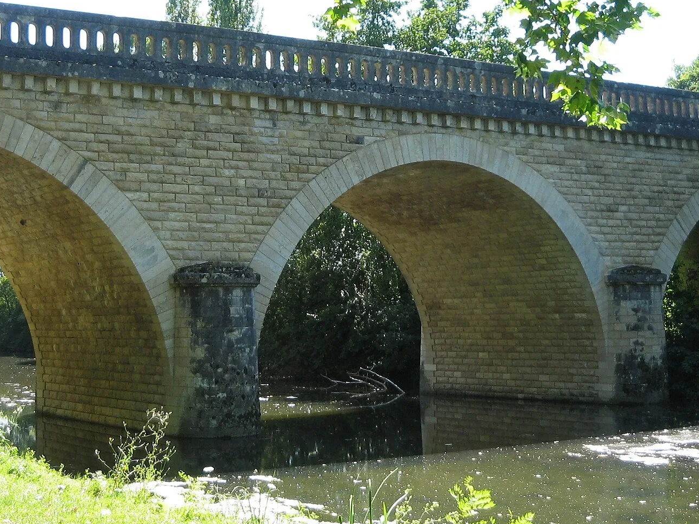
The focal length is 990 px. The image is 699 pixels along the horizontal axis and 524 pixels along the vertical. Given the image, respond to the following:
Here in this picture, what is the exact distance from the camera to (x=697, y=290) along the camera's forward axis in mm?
20342

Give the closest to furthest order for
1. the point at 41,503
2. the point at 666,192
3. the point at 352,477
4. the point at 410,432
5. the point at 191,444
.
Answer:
the point at 41,503 → the point at 352,477 → the point at 191,444 → the point at 410,432 → the point at 666,192

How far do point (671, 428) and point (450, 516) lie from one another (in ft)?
27.7

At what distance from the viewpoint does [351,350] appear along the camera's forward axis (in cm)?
2286

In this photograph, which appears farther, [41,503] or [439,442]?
[439,442]

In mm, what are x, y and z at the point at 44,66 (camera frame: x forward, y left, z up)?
(11573, 3606, 2311)

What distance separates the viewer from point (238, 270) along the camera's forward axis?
12.6 metres

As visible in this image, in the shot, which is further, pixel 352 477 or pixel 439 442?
pixel 439 442

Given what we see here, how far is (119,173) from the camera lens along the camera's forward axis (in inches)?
477

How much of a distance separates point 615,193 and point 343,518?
34.4 ft

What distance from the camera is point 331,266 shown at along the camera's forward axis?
24321mm

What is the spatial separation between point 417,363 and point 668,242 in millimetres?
6726

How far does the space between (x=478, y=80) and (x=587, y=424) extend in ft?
17.9

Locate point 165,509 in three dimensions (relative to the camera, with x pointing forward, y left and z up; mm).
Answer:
(7157, 1328, -1789)

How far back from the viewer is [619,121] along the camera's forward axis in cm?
742

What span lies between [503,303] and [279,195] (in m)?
6.74

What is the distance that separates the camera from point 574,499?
8816 millimetres

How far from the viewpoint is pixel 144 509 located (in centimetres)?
708

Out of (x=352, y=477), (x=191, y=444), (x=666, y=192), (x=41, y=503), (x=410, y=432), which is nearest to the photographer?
(x=41, y=503)

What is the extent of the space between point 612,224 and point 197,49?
25.9 ft

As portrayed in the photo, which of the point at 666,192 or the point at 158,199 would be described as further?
the point at 666,192

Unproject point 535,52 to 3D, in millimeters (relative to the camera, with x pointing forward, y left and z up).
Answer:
(7179, -1360, 1532)

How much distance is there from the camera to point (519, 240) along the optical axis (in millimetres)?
17050
